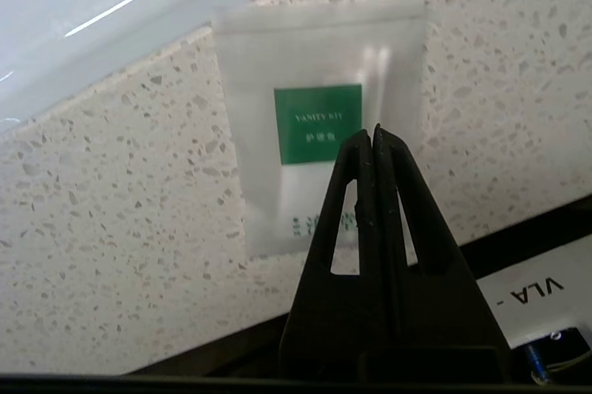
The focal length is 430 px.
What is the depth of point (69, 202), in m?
0.16
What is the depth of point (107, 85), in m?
0.14
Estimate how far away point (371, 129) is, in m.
0.15
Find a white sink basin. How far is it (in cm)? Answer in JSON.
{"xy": [52, 2], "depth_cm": 24.8}
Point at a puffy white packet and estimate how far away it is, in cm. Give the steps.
Location: (320, 62)
Opposite edges: (232, 135), (419, 108)
Size in the image = √((419 - 232)² + (135 - 108)²) = 189 px
Physical size ≈ 6.7 cm
Depth = focal length × physical size / size in the image = 430 × 6.7 / 189 = 15.2 cm
